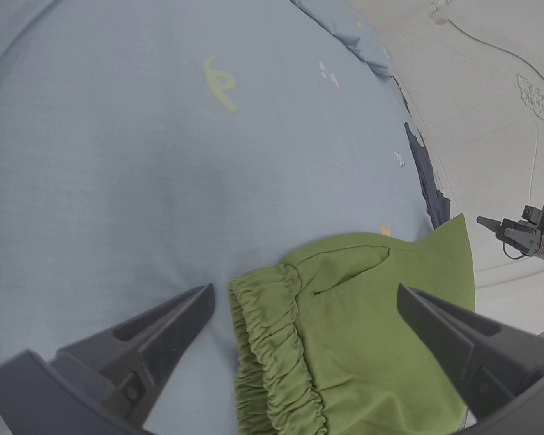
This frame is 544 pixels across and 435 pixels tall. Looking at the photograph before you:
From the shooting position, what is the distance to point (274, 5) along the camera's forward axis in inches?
8.29

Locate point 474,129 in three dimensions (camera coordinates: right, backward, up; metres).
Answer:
(0.815, -0.520, 0.339)

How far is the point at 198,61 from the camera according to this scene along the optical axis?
0.112 meters

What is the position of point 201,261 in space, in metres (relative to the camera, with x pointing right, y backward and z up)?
(-0.032, -0.092, -0.020)

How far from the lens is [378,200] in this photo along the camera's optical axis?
22.4 centimetres

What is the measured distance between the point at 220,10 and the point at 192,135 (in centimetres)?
15.9

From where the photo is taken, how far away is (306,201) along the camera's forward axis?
0.143 m

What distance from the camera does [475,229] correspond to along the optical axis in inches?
22.61

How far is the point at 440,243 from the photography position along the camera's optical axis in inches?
9.91

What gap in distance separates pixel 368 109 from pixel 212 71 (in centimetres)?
30.3

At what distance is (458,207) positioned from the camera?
0.622 m

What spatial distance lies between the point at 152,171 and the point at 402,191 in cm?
34.7

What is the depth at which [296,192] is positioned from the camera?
0.457ft

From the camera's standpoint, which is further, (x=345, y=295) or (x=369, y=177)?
(x=369, y=177)

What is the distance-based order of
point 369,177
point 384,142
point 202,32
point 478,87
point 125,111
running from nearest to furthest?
point 125,111 < point 202,32 < point 369,177 < point 384,142 < point 478,87

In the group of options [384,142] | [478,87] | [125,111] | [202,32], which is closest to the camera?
[125,111]

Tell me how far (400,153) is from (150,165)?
1.454ft

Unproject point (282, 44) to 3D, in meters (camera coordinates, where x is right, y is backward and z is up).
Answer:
(0.005, -0.187, 0.201)

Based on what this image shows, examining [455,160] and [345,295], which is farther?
[455,160]

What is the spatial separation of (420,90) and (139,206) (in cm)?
112.0

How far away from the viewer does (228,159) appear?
0.113 m

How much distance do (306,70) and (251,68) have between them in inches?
3.87

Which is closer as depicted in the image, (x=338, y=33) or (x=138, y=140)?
(x=138, y=140)
